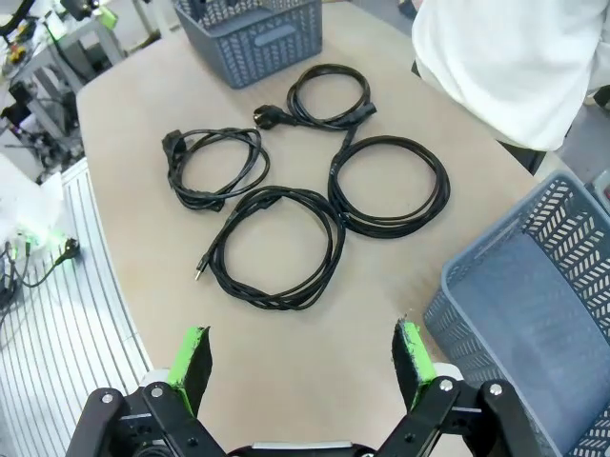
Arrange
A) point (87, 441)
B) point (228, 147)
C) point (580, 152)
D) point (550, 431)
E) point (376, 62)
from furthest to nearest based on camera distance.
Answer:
point (580, 152) → point (376, 62) → point (228, 147) → point (550, 431) → point (87, 441)

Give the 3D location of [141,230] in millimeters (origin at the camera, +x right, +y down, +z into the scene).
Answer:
(-242, -8, 476)

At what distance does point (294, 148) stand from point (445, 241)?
25.7 cm

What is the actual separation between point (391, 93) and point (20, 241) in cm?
83.7

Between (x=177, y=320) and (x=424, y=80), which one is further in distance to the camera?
(x=424, y=80)

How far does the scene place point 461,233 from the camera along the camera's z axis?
42.0cm

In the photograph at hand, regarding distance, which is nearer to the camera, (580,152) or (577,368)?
(577,368)

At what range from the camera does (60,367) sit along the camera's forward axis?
1.745ft

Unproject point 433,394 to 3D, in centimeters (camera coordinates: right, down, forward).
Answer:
(3.9, 4.8, 9.2)

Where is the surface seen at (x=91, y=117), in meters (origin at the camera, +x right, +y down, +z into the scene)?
(-0.463, -0.258, 0.619)

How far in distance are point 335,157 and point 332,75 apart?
209 millimetres

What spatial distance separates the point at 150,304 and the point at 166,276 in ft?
0.144

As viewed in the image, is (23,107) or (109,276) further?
(23,107)

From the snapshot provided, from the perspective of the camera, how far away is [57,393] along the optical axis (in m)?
0.507

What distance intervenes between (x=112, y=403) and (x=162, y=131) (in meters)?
0.569

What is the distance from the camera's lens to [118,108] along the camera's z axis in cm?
61.7

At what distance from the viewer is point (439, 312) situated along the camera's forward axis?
0.310 m

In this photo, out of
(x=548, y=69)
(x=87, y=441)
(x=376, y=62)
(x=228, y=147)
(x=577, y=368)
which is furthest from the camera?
(x=376, y=62)

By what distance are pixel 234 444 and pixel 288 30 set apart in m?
0.630

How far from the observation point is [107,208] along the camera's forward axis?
1.654 feet

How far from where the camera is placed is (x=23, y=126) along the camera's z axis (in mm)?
1473

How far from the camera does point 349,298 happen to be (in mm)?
400

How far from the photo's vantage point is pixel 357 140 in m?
0.505
